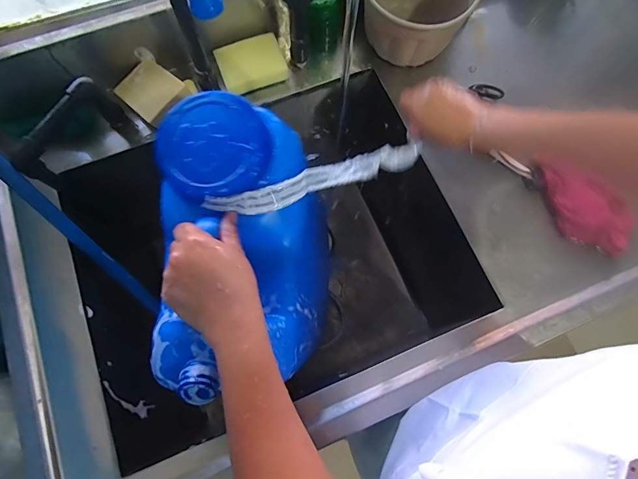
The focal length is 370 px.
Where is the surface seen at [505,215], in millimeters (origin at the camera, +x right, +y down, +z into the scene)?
(274, -36, 548)

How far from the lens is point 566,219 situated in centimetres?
53.2

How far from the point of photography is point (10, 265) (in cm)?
50.7

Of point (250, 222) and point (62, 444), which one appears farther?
point (62, 444)

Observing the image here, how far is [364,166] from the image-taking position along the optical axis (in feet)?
1.431

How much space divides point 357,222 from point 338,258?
0.313 ft

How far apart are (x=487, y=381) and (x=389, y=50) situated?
487mm

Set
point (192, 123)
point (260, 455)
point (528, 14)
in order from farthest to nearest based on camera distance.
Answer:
point (528, 14) → point (192, 123) → point (260, 455)

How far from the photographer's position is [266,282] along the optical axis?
0.419m

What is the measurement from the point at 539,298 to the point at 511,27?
1.820 feet

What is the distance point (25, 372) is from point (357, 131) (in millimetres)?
618

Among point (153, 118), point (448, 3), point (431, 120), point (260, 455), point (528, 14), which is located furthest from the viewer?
point (528, 14)

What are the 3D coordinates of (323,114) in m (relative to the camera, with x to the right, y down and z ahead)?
(0.007, -0.221, 0.656)

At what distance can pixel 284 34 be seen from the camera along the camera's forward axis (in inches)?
25.09

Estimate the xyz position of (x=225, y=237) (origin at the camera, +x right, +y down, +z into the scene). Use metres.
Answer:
(-0.094, -0.002, 0.375)

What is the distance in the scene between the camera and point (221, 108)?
0.394 meters

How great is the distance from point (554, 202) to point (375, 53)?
14.25 inches

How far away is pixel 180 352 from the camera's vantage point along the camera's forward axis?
36.3 centimetres

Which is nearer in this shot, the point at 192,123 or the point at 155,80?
the point at 192,123

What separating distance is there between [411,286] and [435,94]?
503 millimetres

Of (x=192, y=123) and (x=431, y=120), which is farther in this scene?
(x=431, y=120)

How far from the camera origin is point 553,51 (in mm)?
755

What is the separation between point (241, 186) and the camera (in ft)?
1.261
